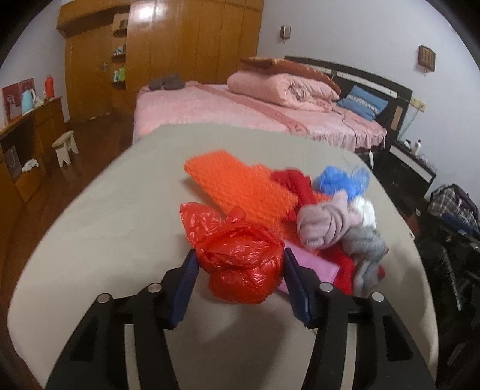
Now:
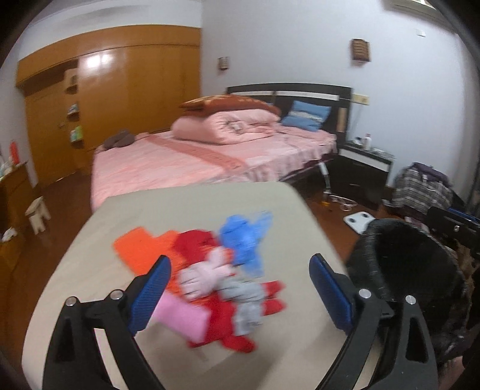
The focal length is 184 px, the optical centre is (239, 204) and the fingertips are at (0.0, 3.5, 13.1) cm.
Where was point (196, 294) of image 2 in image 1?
[324, 240]
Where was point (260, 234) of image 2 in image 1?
[361, 192]
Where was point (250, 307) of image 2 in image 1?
[373, 267]
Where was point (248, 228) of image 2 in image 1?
[352, 181]
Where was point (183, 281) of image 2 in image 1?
[315, 220]
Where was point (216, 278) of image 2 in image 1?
[349, 225]
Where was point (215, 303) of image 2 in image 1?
[341, 256]
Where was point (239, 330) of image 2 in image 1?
[361, 292]
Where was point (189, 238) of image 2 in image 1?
[295, 175]
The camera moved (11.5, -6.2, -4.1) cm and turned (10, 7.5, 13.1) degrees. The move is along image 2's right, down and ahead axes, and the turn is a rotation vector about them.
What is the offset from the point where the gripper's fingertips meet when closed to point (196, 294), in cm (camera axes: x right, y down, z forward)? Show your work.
Same point in image 1: (324, 240)
Lens distortion: too large to triangulate
Depth ≈ 19.2 cm
Right of the camera ≈ -5.1 cm
Down from the camera ≈ 10.4 cm
Offset = (right, down, depth) − fingertips = (-5.1, 10.4, 19.2) − (0.0, 3.5, 13.1) = (-5.1, 6.9, 6.1) cm
Would the fingertips close on that exact spot? no
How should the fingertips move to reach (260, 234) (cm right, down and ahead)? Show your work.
Same point in image 1: (361, 192)
Lens distortion: too large to triangulate
Depth ≈ 29.9 cm
Right of the camera = (x − centre x) × depth / focal length = (260 − 239) × 29.9 / 184 = 3.4 cm
Down from the camera = (y − centre y) × depth / focal length = (234 − 204) × 29.9 / 184 = 4.9 cm
Offset = (right, down, depth) − fingertips = (3.4, 4.9, 29.9) − (0.0, 3.5, 13.1) = (3.4, 1.4, 16.8) cm
Would the fingertips close on that exact spot? no
